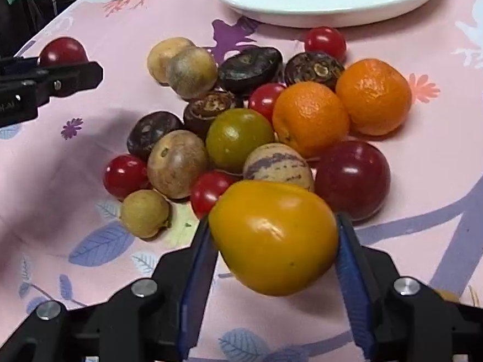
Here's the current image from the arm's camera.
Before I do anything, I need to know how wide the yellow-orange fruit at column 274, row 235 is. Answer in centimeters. around 3.8 centimeters
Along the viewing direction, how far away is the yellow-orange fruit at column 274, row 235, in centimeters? around 9.8 centimeters
